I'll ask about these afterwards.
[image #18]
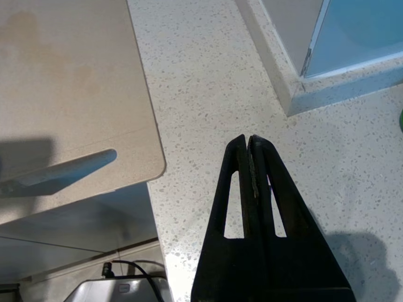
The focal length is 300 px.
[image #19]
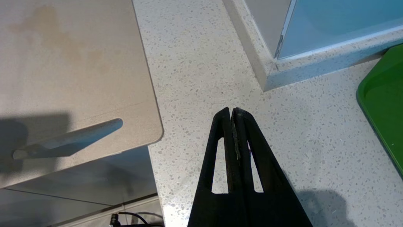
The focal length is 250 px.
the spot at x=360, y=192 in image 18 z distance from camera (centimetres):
28.6
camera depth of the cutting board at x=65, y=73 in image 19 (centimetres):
37.0
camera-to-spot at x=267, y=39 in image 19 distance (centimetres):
29.7
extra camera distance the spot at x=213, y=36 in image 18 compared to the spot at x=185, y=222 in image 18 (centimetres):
7.4
